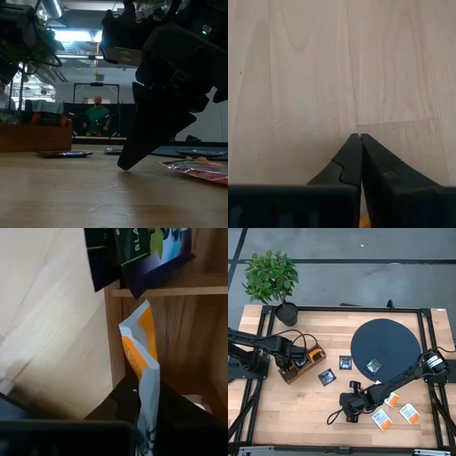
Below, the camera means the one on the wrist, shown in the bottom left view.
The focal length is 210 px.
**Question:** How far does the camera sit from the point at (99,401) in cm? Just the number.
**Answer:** 19.0

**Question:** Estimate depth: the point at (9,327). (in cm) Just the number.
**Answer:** 16.2

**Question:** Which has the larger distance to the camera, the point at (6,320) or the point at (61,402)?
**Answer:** point at (61,402)

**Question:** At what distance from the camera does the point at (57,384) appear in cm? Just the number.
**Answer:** 18.4

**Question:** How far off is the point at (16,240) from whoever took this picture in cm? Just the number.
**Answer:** 13.3

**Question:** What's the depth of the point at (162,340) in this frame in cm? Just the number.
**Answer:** 15.6

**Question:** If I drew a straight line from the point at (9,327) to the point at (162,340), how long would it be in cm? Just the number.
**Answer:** 12.0

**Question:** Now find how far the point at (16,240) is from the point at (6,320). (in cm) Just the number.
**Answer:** 5.9

